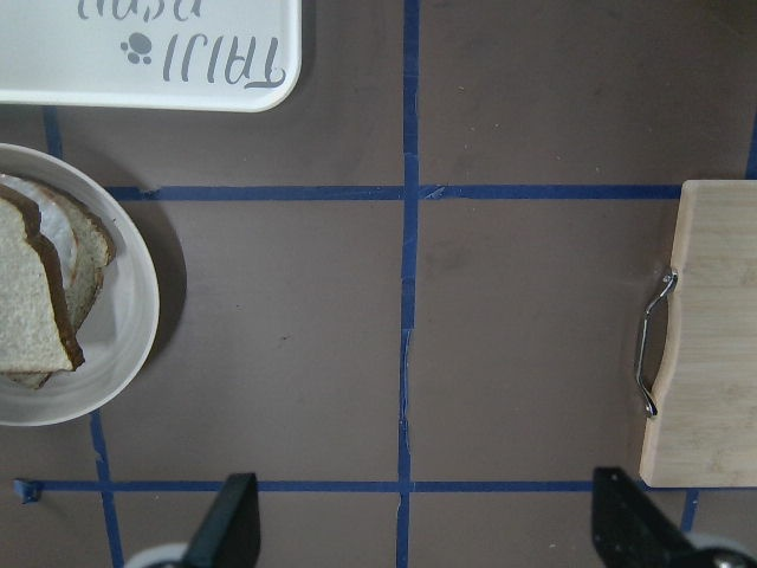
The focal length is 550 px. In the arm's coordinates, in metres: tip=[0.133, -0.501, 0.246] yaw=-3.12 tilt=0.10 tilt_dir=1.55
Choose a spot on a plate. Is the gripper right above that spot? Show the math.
Plate: at (116, 334)
Going straight down, the gripper lands at: (398, 291)
Offset right in the picture: about -0.212 m
Offset up in the picture: about -0.028 m
Picture right, in the arm's axes = (cos(yaw), sin(yaw)) = (cos(-3.12), sin(-3.12)) = (-1.000, -0.022)
Picture up, in the arm's axes = (-sin(yaw), cos(yaw)) = (0.022, -1.000)
Move = offset right * picture right + offset up * picture up = -0.212 * (-1.000, -0.022) + (-0.028) * (0.022, -1.000) = (0.211, 0.033) m
Goal = tip + move = (0.133, -0.501) + (0.211, 0.033) = (0.344, -0.468) m
Length of the move = sqrt(0.211^2 + 0.033^2) = 0.214 m
Lined up (within 0.02 m)? 0.214 >= 0.02, so no
